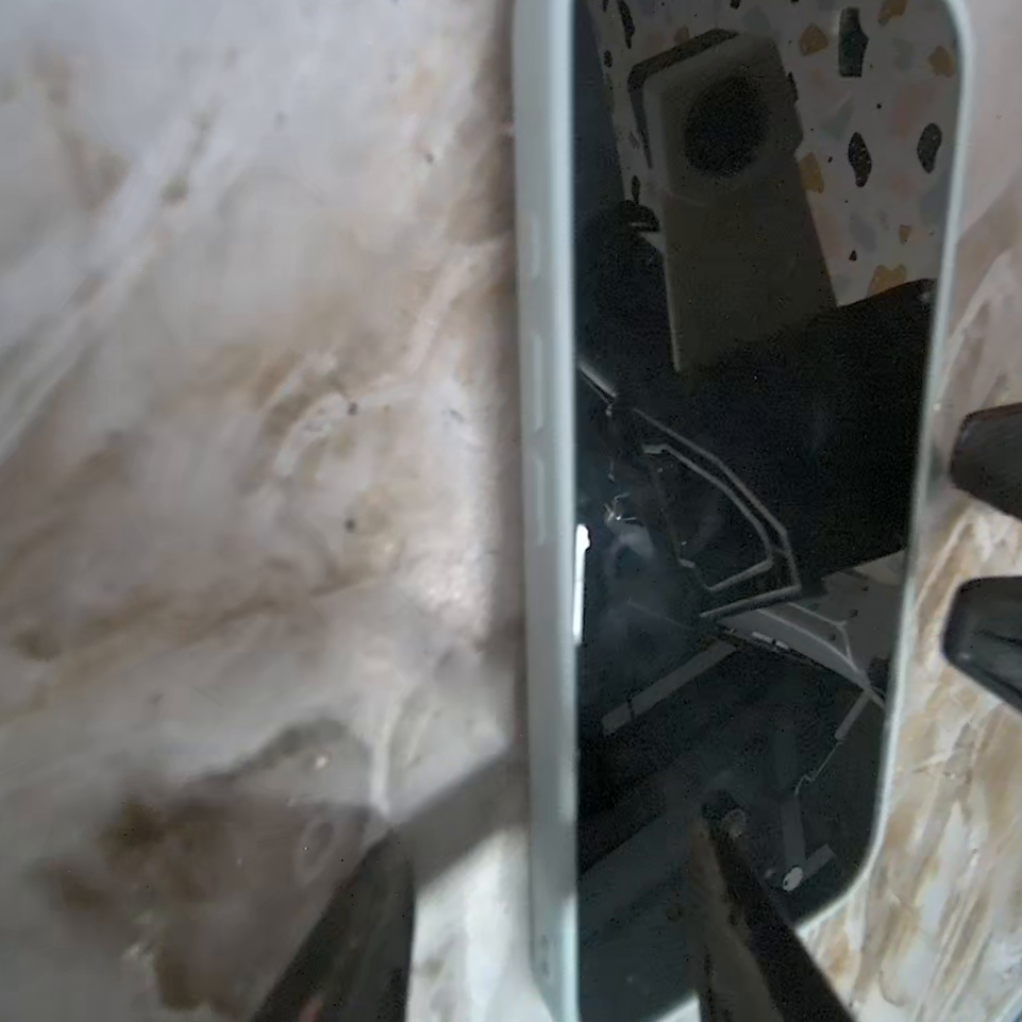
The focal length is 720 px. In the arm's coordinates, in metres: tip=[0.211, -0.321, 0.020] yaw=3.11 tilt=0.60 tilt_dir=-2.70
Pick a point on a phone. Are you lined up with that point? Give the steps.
Phone: pixel (737, 51)
Spot straight below the gripper: (497, 830)
Gap right in the image: about 0.028 m
Gap up in the image: about 0.098 m
Image right, in the arm's axes = (cos(yaw), sin(yaw)) = (cos(3.11), sin(3.11)) = (-1.000, 0.032)
Image up, in the arm's axes = (-sin(yaw), cos(yaw)) = (-0.032, -1.000)
Move = gap right * image right + gap up * image up = 0.028 * (-1.000, 0.032) + 0.098 * (-0.032, -1.000) = (-0.031, -0.097) m
New position = tip + move = (0.211, -0.321) + (-0.031, -0.097) = (0.180, -0.418) m
Distance to move = sqrt((-0.031)^2 + (-0.097)^2) = 0.102 m
Lined up (within 0.02 m)? 0.102 >= 0.02, so no
